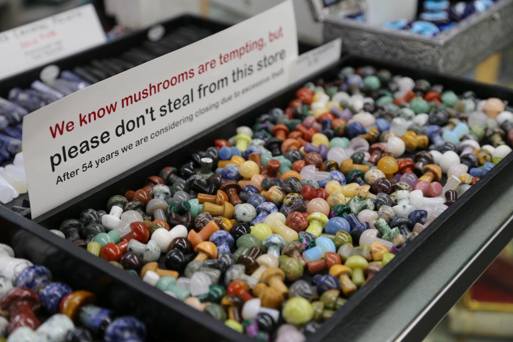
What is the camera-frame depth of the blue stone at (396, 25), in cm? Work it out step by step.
Edges: (384, 27), (408, 21)
Actual size across the view ≈ 2.6 cm
Size in the image = √((408 - 384)² + (27 - 21)²) = 25 px
Focal length ≈ 650 px
Distance = focal length × actual size / size in the image = 650 × 2.6 / 25 = 67.6 cm
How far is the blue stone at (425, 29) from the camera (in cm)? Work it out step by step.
Edges: (411, 25), (439, 31)
Actual size across the view ≈ 3.0 cm
Size in the image = √((439 - 411)² + (31 - 25)²) = 29 px
Distance = focal length × actual size / size in the image = 650 × 3.0 / 29 = 67.2 cm
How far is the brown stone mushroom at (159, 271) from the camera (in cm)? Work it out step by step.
Edges: (140, 273), (178, 274)
Actual size across the view ≈ 2.2 cm
Size in the image = √((178 - 140)² + (274 - 273)²) = 38 px
Distance = focal length × actual size / size in the image = 650 × 2.2 / 38 = 37.6 cm
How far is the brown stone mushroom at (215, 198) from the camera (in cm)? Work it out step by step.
Edges: (198, 201), (228, 196)
Actual size across the view ≈ 2.0 cm
Size in the image = √((228 - 198)² + (201 - 196)²) = 30 px
Distance = focal length × actual size / size in the image = 650 × 2.0 / 30 = 43.3 cm
